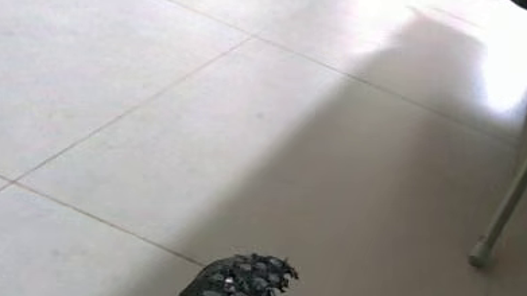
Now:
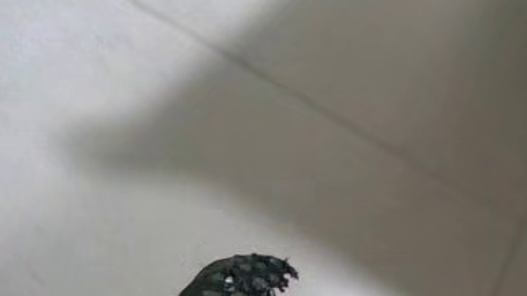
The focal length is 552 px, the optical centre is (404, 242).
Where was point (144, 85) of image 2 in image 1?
[98, 290]
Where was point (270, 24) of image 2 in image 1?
[216, 223]
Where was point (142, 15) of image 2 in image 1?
[96, 227]
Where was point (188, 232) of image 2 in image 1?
out of view
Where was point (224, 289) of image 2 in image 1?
on the gripper
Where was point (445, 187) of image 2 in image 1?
out of view
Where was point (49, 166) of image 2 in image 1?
out of view
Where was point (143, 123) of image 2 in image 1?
out of view
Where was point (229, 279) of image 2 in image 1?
on the gripper
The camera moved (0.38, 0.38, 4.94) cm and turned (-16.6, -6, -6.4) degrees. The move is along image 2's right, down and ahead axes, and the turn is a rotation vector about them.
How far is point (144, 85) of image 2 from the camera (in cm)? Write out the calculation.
Same point in image 1: (98, 290)
Lens distortion: small
Without the rotation = (98, 290) rotated by (16.6, 6, 6.4) degrees = (169, 99)
Shift in x = 169 - 144 = 25 px
Pixels from centre = 169 - 404 = -235 px
Depth = (focal length · move right - pixels from centre · move ahead) / shift = (552 · 0.38 - (-235) · 4.94) / 25 = (209.76 - (-1160.9)) / 25 = 1370.66 / 25 = 54.8 cm
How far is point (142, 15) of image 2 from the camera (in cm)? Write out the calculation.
Same point in image 1: (96, 227)
Lens distortion: small
Without the rotation = (96, 227) rotated by (16.6, 6, 6.4) degrees = (165, 34)
Shift in x = 165 - 142 = 23 px
Pixels from centre = 165 - 404 = -239 px
Depth = (focal length · move right - pixels from centre · move ahead) / shift = (552 · 0.38 - (-239) · 4.94) / 23 = (209.76 - (-1180.66)) / 23 = 1390.42 / 23 = 60.5 cm
